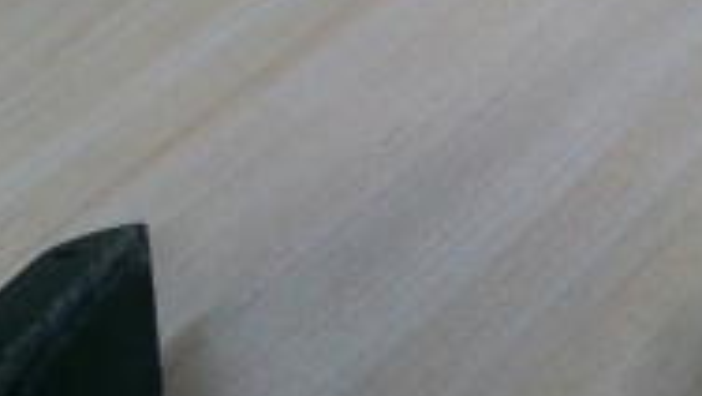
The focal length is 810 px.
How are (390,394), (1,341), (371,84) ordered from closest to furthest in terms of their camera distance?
(1,341) < (390,394) < (371,84)

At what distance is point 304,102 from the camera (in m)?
0.13

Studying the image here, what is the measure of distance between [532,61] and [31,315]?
0.285ft

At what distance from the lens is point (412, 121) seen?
12.6cm

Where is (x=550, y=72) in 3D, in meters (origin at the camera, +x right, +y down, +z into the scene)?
(0.032, -0.020, 0.129)

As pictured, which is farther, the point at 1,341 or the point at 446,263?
the point at 446,263

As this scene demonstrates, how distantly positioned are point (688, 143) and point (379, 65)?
0.163 feet

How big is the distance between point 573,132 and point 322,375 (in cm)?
5.3

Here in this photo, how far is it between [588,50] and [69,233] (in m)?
0.09

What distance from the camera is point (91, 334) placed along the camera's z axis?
77 millimetres

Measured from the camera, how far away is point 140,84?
5.20 inches

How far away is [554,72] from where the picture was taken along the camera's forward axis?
5.06 inches

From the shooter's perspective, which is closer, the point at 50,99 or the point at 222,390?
the point at 222,390

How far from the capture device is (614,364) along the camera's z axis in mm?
105

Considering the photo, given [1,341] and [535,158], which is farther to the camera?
[535,158]

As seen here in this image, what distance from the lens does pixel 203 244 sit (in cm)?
11.8

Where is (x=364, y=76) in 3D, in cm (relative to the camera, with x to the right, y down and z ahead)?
(0.2, -1.9, 13.0)

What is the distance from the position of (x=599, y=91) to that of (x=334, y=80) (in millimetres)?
42

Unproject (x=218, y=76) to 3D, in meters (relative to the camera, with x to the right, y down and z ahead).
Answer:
(-0.021, -0.019, 0.132)

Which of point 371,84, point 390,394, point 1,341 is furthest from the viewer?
point 371,84

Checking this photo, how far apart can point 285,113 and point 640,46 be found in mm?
59

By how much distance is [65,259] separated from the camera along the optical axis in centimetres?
8.4

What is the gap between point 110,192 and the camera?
0.403 feet
